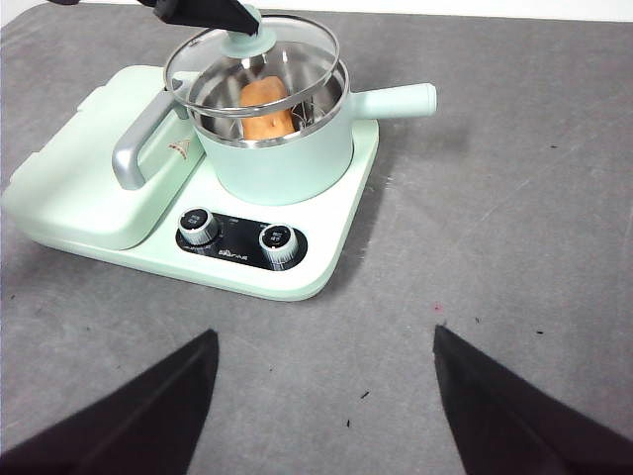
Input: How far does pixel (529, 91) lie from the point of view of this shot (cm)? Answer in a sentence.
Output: From where the picture was taken, pixel (529, 91) is about 59.4 cm away.
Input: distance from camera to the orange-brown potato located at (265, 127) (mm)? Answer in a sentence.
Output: The orange-brown potato located at (265, 127) has a depth from the camera of 411 mm.
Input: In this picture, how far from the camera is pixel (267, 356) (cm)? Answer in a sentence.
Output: Pixel (267, 356) is at a depth of 41.4 cm.
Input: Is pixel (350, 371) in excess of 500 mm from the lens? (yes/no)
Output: no
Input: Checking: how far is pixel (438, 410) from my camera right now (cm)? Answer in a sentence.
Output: Seen from the camera, pixel (438, 410) lies at a depth of 36.9 cm.
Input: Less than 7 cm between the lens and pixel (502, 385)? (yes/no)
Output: no
